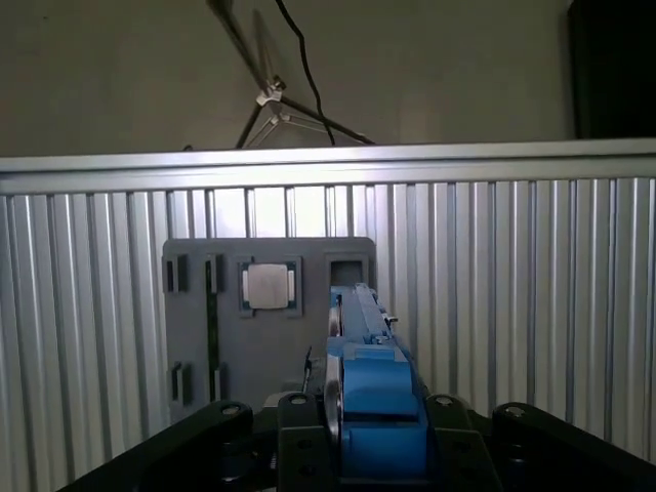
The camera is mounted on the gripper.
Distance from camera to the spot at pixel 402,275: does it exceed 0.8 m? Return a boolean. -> false
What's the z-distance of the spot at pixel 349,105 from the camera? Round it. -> Around 1.16 m.
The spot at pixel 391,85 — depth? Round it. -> Roughly 1.16 m from the viewpoint.
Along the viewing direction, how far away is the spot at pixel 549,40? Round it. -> Its depth is about 1.16 m.
